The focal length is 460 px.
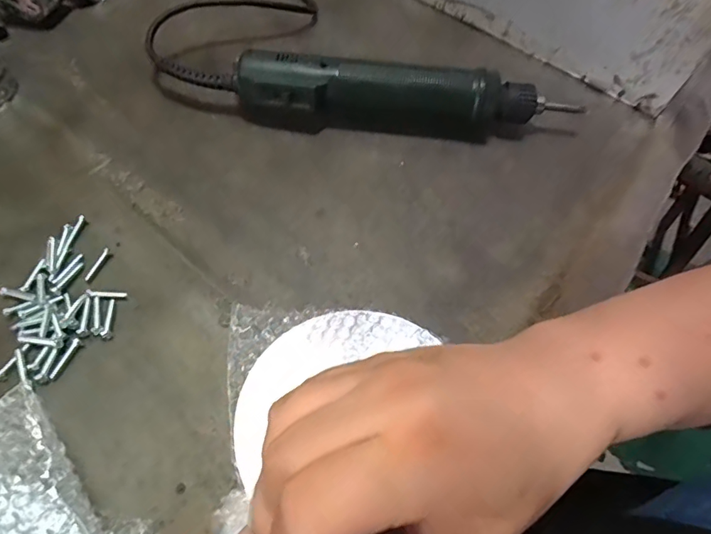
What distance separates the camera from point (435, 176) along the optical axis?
0.33m

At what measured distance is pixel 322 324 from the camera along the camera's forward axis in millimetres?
248

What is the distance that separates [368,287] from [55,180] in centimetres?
22.2

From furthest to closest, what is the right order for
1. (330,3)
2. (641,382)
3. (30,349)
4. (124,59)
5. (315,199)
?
(330,3), (124,59), (315,199), (30,349), (641,382)

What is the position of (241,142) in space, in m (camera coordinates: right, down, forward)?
(-0.082, -0.089, 0.333)

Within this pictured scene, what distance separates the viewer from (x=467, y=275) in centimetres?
29.1

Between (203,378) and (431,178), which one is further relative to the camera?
(431,178)

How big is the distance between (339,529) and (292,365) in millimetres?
111

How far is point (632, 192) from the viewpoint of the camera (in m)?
0.35

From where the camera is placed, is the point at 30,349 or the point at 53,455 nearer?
the point at 53,455

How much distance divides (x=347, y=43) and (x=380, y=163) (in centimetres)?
14.4

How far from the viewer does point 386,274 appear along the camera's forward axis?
287 mm

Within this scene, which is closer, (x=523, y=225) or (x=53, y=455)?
(x=53, y=455)

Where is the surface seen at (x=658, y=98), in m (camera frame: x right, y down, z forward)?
(0.245, -0.136, 0.373)

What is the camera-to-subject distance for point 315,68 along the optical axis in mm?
323

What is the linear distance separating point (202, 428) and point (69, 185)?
19.1 centimetres

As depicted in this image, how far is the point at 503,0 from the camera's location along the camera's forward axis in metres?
0.40

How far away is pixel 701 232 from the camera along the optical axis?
1.23 m

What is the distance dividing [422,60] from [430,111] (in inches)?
3.56

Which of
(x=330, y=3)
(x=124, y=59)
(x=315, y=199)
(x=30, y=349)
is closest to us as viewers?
(x=30, y=349)

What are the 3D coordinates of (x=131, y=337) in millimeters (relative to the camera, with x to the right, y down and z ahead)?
(-124, 39, 255)

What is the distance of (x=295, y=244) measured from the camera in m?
0.29

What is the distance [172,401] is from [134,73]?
0.877ft
